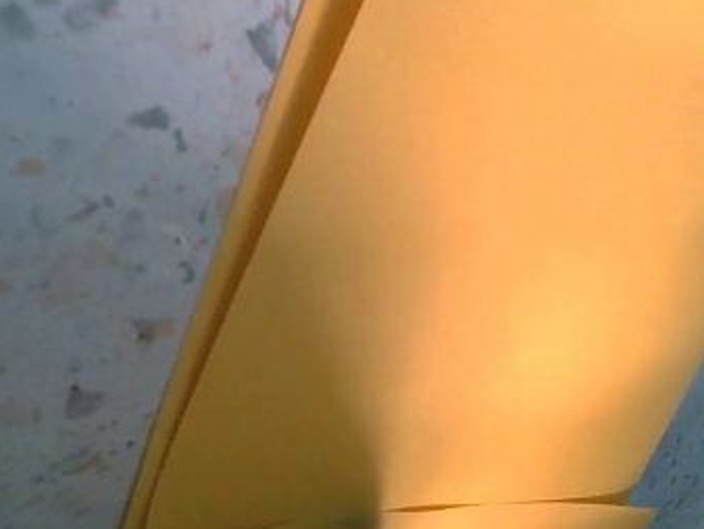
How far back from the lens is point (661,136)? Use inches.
4.0 inches
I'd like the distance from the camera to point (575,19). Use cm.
8.2 centimeters
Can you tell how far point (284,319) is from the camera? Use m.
0.070 meters
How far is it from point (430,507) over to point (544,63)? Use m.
0.054 meters
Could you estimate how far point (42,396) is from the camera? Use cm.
5.8 centimeters
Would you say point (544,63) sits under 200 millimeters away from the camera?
yep
